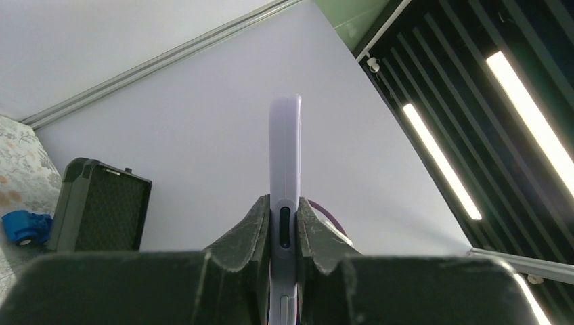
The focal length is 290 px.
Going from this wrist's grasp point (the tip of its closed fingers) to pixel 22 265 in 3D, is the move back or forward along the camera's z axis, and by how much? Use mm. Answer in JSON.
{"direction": "forward", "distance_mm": 346}

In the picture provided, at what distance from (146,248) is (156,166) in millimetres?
234

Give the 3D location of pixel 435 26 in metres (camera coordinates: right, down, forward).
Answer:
(1.027, -0.974, 2.012)

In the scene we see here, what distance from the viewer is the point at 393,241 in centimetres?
91.9

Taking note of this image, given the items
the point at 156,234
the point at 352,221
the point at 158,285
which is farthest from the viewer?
the point at 352,221

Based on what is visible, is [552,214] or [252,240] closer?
[252,240]

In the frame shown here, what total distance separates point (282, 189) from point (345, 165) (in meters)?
0.828

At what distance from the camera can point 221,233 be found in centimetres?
85.2

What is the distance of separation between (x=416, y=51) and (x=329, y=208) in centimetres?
198.7

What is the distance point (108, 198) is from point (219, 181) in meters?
0.319

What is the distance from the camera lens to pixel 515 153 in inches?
78.01

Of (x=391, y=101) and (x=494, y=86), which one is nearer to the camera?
(x=494, y=86)

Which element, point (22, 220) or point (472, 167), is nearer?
point (22, 220)

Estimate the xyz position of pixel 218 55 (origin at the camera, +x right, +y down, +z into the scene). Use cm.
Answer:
(-21.9, -34.7, 91.7)

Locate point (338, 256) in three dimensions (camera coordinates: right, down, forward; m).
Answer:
(0.013, 0.023, 0.075)

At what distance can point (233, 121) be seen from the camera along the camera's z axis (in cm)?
89.9

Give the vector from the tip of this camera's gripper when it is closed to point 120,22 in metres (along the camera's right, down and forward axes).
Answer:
(-0.385, -0.349, 0.512)

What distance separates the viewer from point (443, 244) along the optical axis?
94.5 centimetres

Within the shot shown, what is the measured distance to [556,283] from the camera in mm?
2332

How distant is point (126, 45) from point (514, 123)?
2.291 metres

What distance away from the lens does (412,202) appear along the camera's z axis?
3.088 feet

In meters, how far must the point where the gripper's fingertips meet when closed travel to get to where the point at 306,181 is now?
0.754

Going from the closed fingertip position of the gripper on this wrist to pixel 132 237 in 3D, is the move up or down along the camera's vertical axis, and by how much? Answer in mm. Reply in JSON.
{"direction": "down", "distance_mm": 174}

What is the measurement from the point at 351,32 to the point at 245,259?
2739 millimetres

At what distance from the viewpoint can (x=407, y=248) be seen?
0.925 metres

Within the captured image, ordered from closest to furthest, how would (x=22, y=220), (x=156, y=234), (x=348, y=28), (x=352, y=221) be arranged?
(x=22, y=220), (x=156, y=234), (x=352, y=221), (x=348, y=28)

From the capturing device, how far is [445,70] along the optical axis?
2.142 meters
